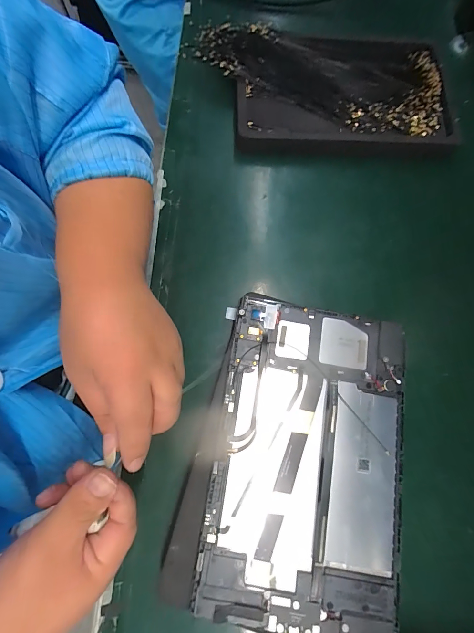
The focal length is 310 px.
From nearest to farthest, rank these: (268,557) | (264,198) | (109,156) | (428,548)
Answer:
(109,156)
(268,557)
(428,548)
(264,198)

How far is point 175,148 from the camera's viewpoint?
0.347 meters

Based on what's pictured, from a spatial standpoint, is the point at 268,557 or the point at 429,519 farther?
the point at 429,519

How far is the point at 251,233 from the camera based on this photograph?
1.077 feet

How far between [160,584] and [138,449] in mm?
135

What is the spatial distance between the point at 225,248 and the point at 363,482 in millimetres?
244

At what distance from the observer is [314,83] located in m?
0.358

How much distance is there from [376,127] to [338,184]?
80 mm

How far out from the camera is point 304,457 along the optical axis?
0.828ft

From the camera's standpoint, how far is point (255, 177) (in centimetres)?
34.3

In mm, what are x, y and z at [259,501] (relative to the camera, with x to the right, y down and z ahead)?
(18, 143, 243)

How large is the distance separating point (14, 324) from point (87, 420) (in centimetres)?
11.0

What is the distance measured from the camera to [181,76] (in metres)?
0.363

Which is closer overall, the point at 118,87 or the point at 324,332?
the point at 118,87

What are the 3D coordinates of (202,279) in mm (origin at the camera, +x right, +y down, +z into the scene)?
(-34, -37, 312)

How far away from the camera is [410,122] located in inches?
13.81

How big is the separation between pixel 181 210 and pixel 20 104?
0.568ft

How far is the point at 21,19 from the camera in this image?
0.162m

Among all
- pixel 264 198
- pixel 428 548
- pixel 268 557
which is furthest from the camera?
pixel 264 198

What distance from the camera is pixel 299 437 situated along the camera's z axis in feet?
0.845

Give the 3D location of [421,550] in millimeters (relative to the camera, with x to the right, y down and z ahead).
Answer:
(152, 192, 258)

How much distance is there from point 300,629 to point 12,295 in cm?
29.6

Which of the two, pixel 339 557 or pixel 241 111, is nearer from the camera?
pixel 339 557
